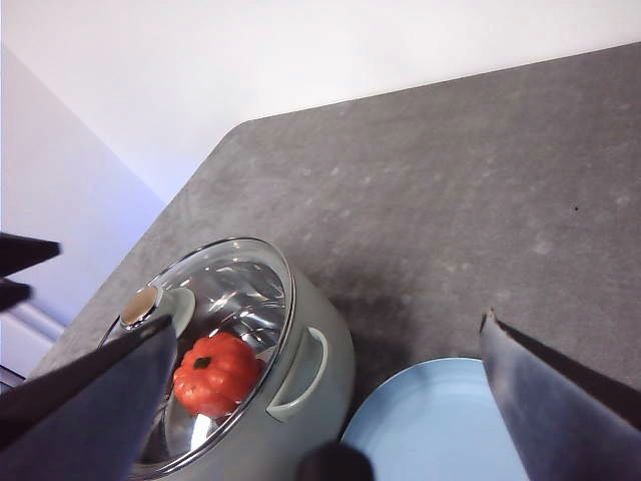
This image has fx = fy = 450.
The picture puts the spot at [399, 168] at a depth of 651 millimeters.
In this image, the depth of the spot at [167, 140] is roughly 1307 millimeters.
From the lens, the spot at [56, 382] is about 87 millimeters away.
The camera sees the spot at [20, 145] at a depth of 1322 millimeters.
